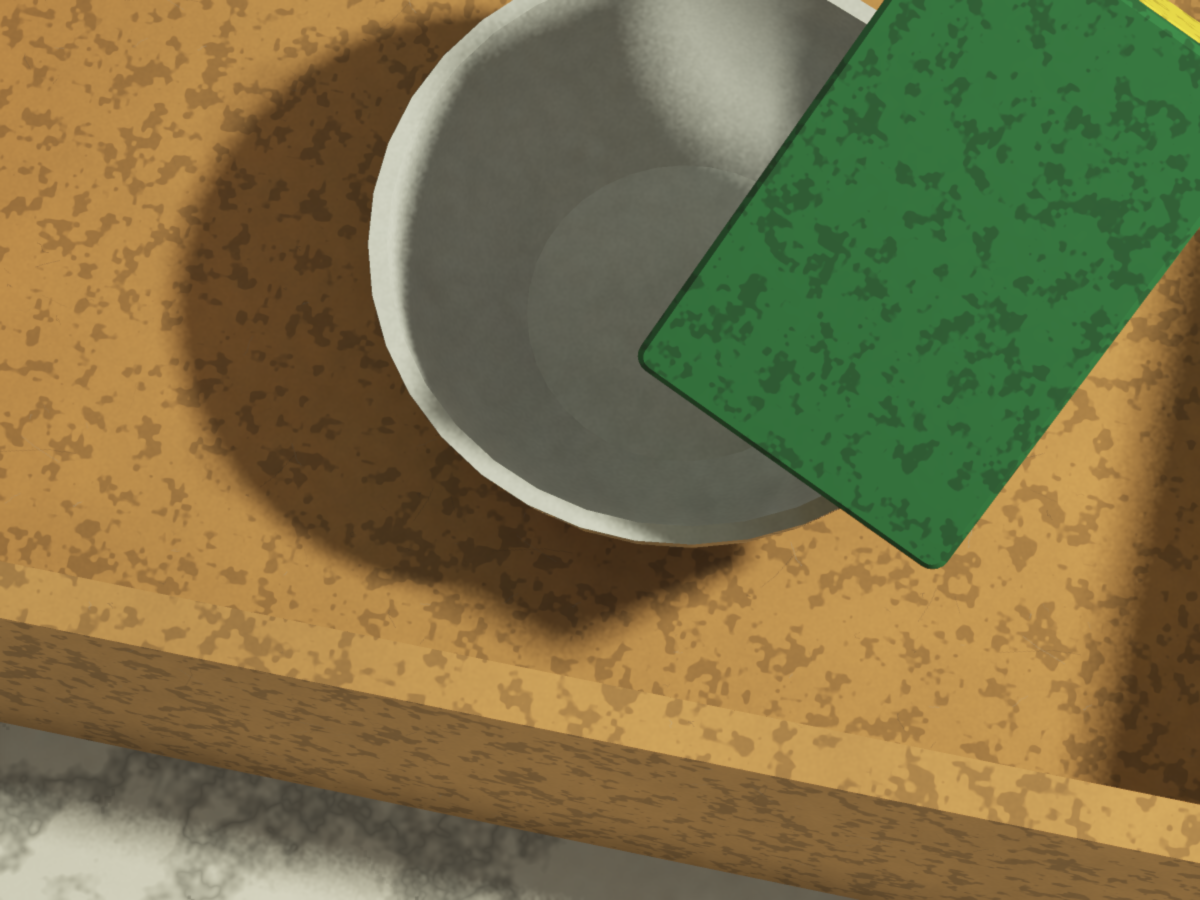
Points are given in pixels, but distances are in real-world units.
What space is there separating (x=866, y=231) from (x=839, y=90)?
2.1cm

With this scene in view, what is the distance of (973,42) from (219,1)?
17.1 cm

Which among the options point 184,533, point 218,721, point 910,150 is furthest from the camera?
point 184,533

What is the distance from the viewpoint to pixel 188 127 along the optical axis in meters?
0.60

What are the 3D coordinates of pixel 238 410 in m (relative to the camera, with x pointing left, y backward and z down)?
(0.062, -0.584, -0.007)

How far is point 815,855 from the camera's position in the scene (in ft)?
1.75

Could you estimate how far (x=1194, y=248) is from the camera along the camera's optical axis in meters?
0.59

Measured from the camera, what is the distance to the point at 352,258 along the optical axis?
593 mm

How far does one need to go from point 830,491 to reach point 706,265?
0.04 meters

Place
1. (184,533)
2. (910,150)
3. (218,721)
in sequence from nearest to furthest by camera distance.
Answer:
(910,150) < (218,721) < (184,533)

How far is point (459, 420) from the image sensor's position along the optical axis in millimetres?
553

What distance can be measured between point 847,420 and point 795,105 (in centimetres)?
9.6

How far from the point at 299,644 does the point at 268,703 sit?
0.02m

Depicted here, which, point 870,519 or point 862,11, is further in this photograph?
point 862,11

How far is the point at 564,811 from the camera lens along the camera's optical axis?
0.54 meters

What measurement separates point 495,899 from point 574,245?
0.371ft

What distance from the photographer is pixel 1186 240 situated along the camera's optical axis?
1.615 feet

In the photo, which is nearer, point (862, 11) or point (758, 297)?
point (758, 297)

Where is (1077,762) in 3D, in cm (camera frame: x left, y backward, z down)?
(-7.9, -56.3, 5.1)

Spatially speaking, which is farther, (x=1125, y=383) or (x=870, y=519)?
(x=1125, y=383)

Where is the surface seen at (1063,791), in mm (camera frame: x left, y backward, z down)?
(-66, -488, 49)

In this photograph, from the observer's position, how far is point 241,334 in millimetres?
589

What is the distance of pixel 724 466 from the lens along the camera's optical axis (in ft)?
1.88
